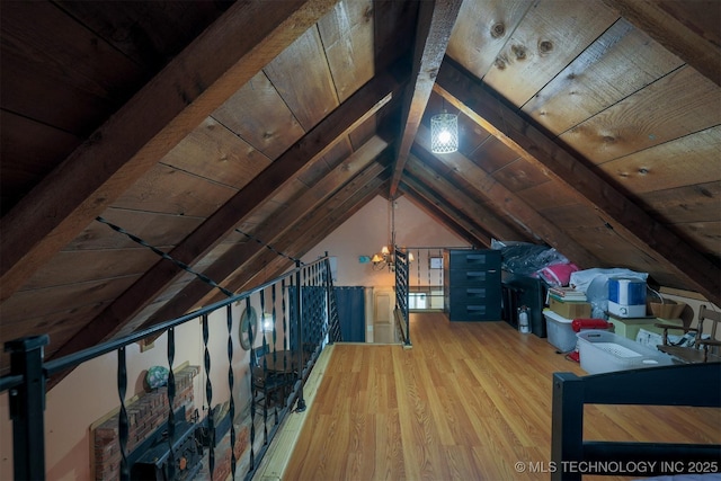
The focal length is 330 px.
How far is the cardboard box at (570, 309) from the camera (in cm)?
288.5
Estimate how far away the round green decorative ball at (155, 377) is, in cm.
321.5
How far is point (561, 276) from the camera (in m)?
3.23
